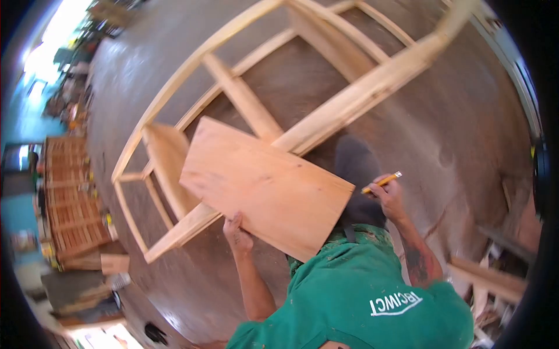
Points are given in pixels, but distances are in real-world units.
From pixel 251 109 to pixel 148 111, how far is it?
1.690 feet

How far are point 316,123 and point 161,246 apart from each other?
32.35 inches

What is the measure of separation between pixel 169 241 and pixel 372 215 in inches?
30.79

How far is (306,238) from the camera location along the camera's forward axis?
17.69 inches

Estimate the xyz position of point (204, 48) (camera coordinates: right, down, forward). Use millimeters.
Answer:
(-277, -525, 547)

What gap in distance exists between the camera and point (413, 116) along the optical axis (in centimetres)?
61.9

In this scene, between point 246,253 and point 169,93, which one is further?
point 169,93

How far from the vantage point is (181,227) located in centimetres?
61.9

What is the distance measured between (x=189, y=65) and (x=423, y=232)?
125.6 centimetres

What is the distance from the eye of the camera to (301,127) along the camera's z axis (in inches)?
18.16

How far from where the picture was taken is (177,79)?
0.583 meters

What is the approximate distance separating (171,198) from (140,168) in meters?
0.785

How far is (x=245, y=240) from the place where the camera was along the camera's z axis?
1.593ft

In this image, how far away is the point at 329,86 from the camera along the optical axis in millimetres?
695

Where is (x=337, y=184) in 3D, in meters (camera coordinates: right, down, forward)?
(0.159, 0.015, 0.423)

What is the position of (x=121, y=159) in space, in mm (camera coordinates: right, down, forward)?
(-831, -103, 726)

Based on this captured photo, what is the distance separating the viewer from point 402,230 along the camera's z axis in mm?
336

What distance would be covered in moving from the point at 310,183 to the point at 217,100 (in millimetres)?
695

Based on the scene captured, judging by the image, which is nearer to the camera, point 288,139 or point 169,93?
point 288,139

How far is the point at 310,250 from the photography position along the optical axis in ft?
1.479
